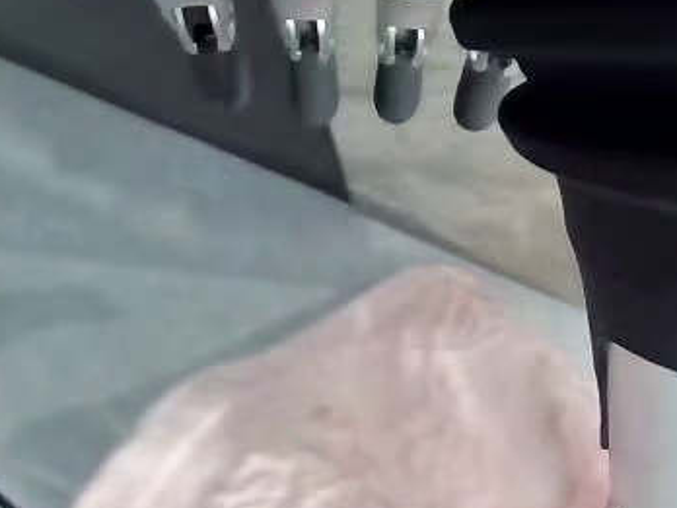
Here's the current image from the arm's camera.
**Does the camera see the point at (x=584, y=156) from a shorter distance than the point at (x=621, y=471)?**
yes

**Does the camera see the point at (x=216, y=37) from a shorter distance than the point at (x=506, y=12)?**
no

**Camera-to-point at (x=609, y=388) range? Round it. Answer in a sentence.**
I'd estimate 8 centimetres.

**Judge whether the point at (x=672, y=398) lies more than 10 centimetres away from the camera.**
no

**Give me the depth of the point at (x=506, y=20). Round it. Tell me briefly.**
6 centimetres, roughly.

